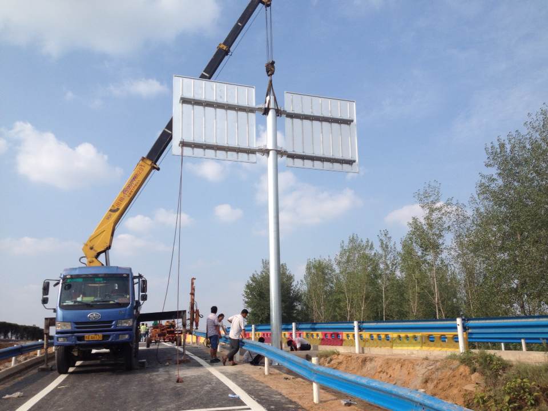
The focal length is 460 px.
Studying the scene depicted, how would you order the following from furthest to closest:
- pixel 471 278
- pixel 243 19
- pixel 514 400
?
pixel 471 278
pixel 243 19
pixel 514 400

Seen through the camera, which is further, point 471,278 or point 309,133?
point 471,278

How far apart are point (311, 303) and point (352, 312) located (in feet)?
33.4

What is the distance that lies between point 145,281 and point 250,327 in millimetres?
9828

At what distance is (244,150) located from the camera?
16.5m

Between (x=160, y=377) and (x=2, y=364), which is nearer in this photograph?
(x=160, y=377)

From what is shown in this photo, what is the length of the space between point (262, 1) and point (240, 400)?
2050 centimetres

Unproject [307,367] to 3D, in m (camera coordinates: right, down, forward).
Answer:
(0.57, 2.80, 7.95)

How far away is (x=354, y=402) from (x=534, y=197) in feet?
79.9

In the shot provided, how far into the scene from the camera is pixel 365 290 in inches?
2040

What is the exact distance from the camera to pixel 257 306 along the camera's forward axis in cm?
5303

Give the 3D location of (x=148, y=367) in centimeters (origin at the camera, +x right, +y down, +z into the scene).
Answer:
(-361, 466, 1331)

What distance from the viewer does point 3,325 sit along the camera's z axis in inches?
1469

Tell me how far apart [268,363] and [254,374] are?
0.47 m

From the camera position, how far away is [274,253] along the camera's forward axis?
606 inches

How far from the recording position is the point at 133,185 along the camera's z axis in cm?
2084

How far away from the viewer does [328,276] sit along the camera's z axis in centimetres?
6328

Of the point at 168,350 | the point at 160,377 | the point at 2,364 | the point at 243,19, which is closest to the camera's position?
the point at 160,377

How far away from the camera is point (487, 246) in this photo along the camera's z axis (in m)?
29.6

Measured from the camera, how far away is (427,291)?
41812 millimetres

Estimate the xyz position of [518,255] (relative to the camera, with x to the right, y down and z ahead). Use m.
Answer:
(14.25, 2.92, 26.98)

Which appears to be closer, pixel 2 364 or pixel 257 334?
pixel 2 364

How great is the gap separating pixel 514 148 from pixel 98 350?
90.1 feet
